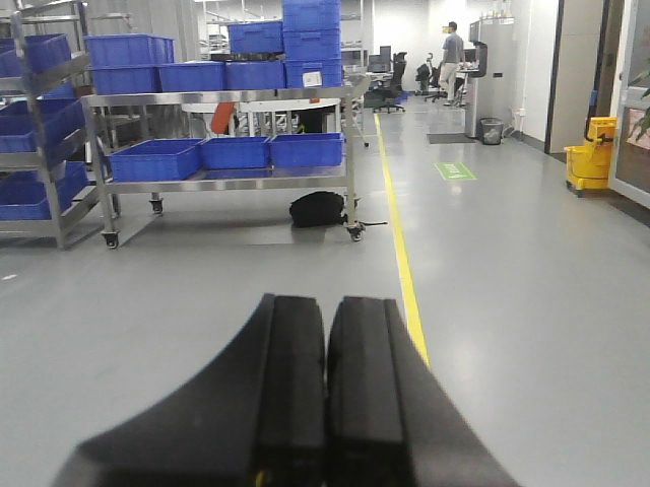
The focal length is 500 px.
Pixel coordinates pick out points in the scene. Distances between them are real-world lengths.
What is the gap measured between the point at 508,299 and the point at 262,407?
224.8 cm

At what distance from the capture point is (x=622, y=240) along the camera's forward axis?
2.765 m

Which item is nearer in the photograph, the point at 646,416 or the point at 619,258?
the point at 646,416

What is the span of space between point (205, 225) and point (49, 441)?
187.0 centimetres

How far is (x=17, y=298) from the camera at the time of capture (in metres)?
2.351

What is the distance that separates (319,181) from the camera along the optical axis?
2.665 metres

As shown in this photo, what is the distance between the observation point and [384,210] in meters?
3.435

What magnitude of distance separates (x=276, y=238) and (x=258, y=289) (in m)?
0.629

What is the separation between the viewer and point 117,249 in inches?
114.73

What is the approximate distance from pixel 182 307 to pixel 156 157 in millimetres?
963

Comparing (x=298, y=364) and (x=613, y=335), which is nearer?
(x=298, y=364)

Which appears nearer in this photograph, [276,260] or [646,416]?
[646,416]

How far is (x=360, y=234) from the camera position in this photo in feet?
9.567

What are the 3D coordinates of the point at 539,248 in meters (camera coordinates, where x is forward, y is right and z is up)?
(2.688, 1.205, -0.145)

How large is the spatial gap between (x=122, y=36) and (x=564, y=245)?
256.2 cm

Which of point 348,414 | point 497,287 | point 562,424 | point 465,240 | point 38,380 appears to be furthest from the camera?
point 465,240

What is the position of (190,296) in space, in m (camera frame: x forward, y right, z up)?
(2.302, -0.566, -0.349)

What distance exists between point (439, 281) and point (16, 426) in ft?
5.672

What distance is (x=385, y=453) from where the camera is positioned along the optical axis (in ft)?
0.226

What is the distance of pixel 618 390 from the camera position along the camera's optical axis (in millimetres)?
1559

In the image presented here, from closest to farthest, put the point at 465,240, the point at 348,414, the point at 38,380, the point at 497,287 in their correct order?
the point at 348,414 → the point at 38,380 → the point at 497,287 → the point at 465,240

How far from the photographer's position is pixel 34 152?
9.081 ft

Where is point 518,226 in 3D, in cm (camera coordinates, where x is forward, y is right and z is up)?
(305.6, 124.2, -3.6)
